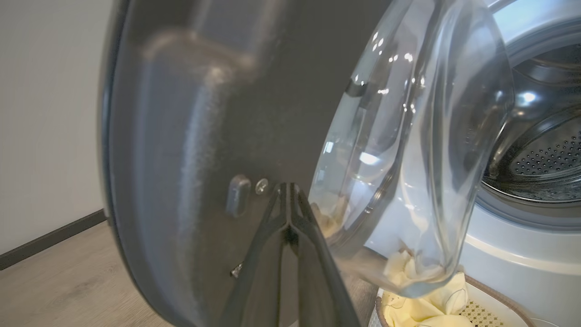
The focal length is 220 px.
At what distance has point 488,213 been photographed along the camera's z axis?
1.355 feet

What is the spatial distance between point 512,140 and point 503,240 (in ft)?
0.659

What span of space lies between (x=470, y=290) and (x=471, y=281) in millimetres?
24

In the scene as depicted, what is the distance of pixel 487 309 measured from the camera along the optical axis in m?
0.433

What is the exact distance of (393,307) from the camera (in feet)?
1.519

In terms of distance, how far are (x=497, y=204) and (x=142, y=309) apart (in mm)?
811

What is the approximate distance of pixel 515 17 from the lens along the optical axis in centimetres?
27.5

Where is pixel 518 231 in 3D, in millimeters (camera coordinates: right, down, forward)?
(425, 134, 388)

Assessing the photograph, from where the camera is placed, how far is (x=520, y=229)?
0.385 metres

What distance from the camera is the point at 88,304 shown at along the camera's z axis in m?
0.519

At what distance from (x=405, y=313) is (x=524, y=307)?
9.10 inches

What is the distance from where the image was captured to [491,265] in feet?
1.407

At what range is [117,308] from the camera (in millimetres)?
521

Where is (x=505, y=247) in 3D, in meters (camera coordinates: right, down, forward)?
(0.419, 0.171, 0.407)

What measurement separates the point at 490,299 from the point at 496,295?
14 mm

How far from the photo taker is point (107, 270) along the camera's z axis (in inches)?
23.53

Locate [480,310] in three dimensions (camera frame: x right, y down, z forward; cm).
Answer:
(39.9, 31.4, 43.6)

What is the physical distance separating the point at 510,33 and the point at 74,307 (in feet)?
3.343
